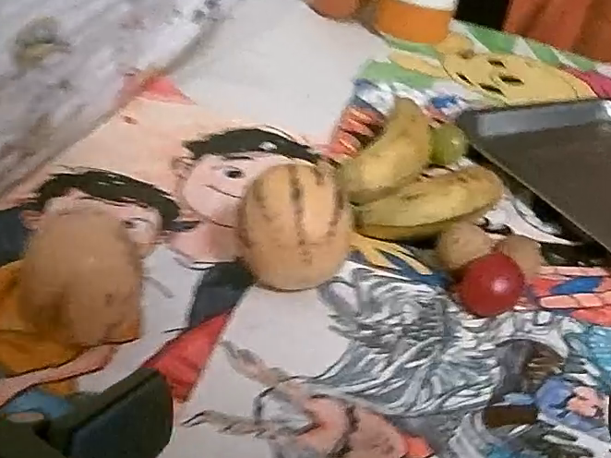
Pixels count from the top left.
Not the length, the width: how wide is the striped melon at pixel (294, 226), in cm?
Maybe 4.7 cm.

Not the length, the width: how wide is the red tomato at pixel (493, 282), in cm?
Maybe 3.1 cm.

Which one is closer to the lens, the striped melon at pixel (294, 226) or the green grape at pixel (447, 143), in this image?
The striped melon, it seems.

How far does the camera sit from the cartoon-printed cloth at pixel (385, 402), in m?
The depth is 0.245 m.

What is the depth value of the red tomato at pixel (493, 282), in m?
Roughly 0.301 m.

